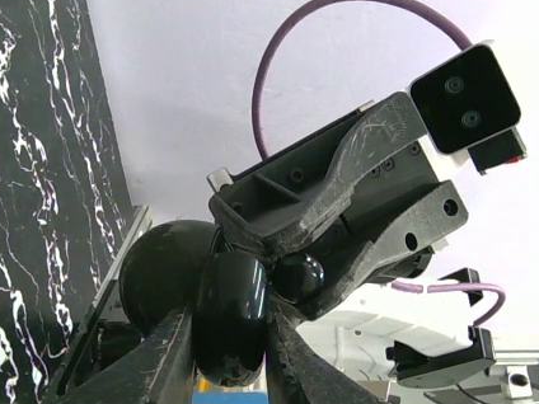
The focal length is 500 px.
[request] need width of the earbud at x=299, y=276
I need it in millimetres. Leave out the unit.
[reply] 15
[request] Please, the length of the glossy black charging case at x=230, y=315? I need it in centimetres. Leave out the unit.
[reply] 3.9
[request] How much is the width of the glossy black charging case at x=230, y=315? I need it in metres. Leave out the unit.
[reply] 0.019
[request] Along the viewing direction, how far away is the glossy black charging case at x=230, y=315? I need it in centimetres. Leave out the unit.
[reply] 13.1
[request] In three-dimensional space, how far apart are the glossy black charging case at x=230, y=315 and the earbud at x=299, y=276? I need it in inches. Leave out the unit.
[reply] 0.9
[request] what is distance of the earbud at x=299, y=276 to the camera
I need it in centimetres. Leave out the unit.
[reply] 14.1
